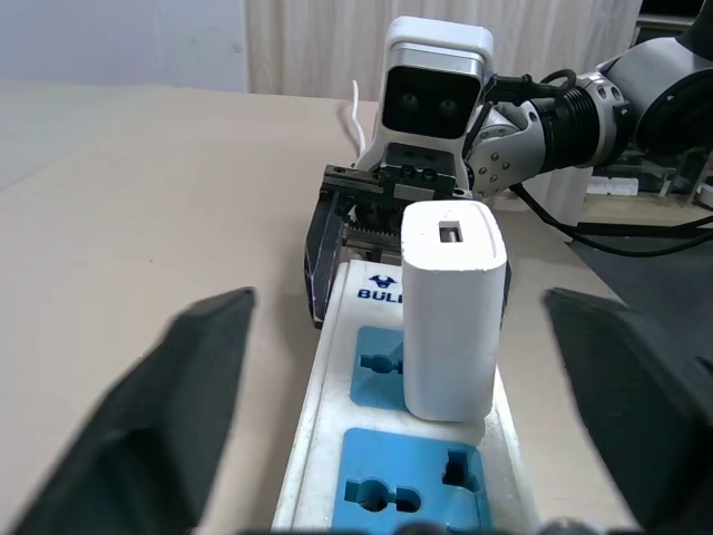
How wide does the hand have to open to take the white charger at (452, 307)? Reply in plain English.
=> The estimated width of the white charger at (452, 307) is 0.9 inches.
